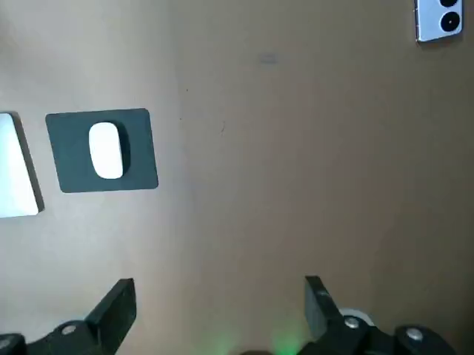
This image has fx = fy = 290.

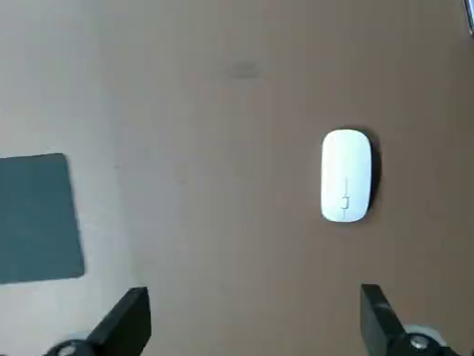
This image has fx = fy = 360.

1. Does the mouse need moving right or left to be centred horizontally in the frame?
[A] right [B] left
[B] left
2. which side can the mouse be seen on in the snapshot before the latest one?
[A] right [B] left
[B] left
